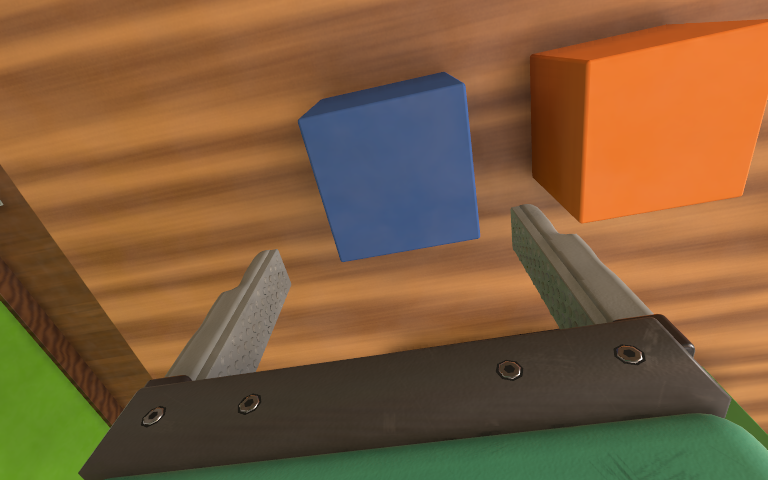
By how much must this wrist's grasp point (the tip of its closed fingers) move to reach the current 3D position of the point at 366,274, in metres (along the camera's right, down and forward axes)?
(-0.022, 0.030, 0.202)

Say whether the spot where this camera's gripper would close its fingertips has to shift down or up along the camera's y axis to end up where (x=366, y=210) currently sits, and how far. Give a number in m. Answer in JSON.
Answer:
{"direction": "up", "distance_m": 0.023}

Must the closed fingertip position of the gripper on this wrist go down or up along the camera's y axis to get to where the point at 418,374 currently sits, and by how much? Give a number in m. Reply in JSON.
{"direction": "down", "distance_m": 0.022}

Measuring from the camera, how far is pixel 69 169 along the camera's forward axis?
0.320m

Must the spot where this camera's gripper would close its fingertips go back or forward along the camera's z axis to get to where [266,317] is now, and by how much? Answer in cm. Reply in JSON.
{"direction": "back", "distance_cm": 2.1}

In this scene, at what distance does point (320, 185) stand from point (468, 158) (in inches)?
3.65

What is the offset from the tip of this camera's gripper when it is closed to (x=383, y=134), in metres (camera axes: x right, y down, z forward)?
(-0.005, -0.066, 0.055)

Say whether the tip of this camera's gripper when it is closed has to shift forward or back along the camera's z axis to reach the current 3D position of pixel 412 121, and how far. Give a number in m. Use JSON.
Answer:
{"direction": "forward", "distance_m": 0.051}

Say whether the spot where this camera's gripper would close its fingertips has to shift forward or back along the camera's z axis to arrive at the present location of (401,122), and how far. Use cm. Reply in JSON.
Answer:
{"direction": "forward", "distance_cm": 5.1}

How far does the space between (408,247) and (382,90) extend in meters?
0.108

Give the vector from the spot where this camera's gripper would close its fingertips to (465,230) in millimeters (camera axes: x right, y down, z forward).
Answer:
(50, -10, 84)

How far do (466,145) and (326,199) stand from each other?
93 millimetres

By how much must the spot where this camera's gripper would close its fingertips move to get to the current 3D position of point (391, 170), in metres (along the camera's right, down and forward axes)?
(0.000, -0.046, 0.065)

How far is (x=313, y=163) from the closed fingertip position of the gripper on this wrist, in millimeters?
94

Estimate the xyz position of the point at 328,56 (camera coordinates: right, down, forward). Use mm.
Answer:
(-41, -136, 276)

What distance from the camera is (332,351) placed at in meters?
0.416

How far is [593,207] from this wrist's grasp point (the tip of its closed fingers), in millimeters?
144

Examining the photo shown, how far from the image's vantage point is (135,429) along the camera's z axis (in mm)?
74

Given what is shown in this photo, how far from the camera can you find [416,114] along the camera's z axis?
8.42 inches

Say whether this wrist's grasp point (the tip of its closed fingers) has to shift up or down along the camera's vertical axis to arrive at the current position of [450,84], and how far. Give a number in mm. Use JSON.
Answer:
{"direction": "up", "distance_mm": 91}
